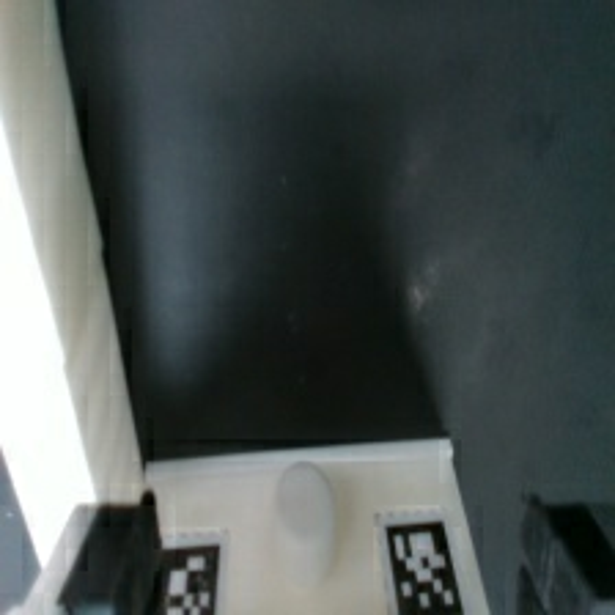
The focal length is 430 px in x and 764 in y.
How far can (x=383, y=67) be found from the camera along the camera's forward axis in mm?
116

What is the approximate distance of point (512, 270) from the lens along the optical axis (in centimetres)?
14.1

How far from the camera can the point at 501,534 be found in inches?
7.35

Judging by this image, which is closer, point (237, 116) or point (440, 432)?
point (237, 116)

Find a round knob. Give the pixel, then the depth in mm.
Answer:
(303, 506), 131 mm

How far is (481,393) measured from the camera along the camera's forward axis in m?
0.159

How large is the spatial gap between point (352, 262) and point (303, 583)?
0.058m

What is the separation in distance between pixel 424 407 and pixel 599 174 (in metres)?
0.069

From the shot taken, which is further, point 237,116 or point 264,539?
point 264,539

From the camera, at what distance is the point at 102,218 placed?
0.125 m

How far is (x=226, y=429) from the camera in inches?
6.15

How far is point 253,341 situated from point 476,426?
86 mm

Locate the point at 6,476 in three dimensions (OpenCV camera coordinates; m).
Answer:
(-0.109, 0.035, 0.155)

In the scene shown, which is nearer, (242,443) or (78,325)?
(78,325)

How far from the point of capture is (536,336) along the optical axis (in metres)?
0.152

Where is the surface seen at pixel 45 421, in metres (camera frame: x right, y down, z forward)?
(-0.067, 0.017, 0.110)

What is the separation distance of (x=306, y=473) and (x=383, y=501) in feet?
0.111

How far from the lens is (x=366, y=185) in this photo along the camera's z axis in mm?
128
